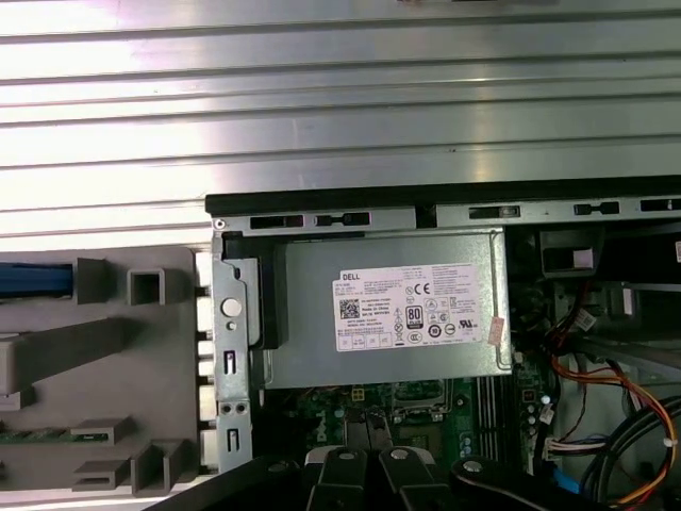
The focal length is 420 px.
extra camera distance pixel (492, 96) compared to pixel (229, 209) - 18 centimeters
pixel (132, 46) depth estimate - 38 centimeters
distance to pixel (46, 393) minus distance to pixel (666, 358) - 10 centimeters
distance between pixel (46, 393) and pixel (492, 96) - 48 centimeters
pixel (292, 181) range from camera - 38 centimeters
